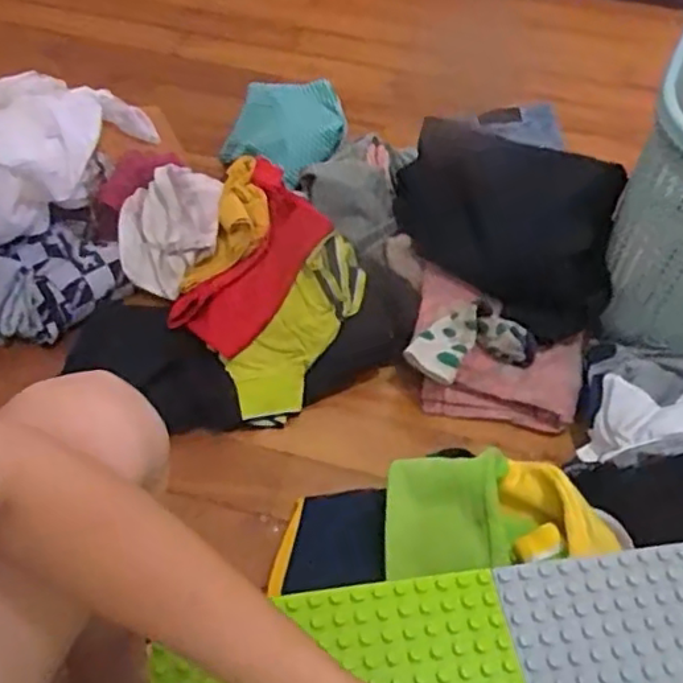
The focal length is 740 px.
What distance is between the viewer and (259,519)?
90.9cm

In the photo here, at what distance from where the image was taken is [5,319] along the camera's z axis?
0.992 meters

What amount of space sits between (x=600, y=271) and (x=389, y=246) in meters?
0.288

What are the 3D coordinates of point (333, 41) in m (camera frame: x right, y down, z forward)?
(-0.017, -0.607, 1.524)

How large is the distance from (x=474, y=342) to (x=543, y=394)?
0.120 m

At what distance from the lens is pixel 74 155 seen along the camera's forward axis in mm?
1033

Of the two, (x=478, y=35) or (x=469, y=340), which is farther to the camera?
(x=478, y=35)

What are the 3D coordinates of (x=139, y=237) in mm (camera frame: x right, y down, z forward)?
(-293, -151, 1065)

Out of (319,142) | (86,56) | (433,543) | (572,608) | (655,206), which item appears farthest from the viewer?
(86,56)

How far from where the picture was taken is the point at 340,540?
2.657ft

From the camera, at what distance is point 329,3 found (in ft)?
5.088

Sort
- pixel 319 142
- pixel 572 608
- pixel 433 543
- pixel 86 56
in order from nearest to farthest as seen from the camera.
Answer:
pixel 572 608
pixel 433 543
pixel 319 142
pixel 86 56

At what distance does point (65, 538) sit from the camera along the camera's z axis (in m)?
0.364

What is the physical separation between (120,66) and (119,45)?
0.265ft

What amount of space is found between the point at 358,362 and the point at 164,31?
91.0 cm

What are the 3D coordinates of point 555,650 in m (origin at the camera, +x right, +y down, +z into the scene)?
(0.151, 0.218, 0.521)

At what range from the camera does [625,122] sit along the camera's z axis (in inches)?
58.87

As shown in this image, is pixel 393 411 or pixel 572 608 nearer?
pixel 572 608

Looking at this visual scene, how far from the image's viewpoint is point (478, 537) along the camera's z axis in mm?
721

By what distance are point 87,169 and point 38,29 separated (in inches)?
23.85

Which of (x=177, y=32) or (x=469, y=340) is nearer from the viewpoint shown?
(x=469, y=340)

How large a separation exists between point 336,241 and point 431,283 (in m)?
0.156

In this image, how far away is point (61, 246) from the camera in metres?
1.059
